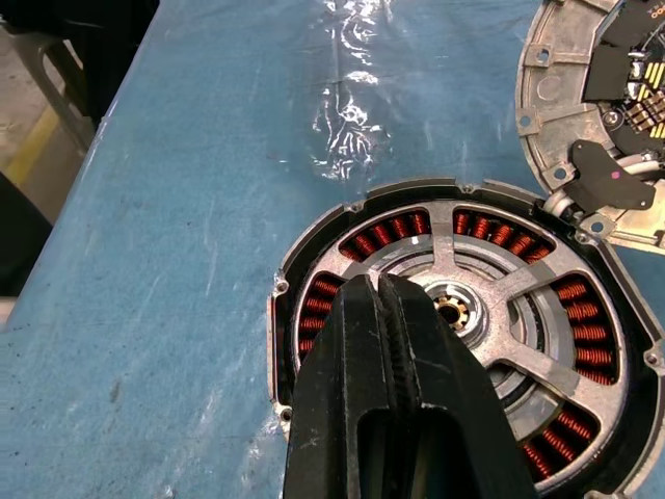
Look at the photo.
| farther of the spoked rotor at pixel 488,322 and pixel 108,436 | pixel 108,436 |
| farther of pixel 107,417 and pixel 208,294 | pixel 208,294 |
| farther of pixel 570,392 and pixel 259,267 | pixel 259,267 |
| farther of pixel 193,106 and pixel 139,67 | pixel 139,67 |
| true distance the spoked rotor at pixel 488,322 to pixel 139,67 | 25.6 centimetres |
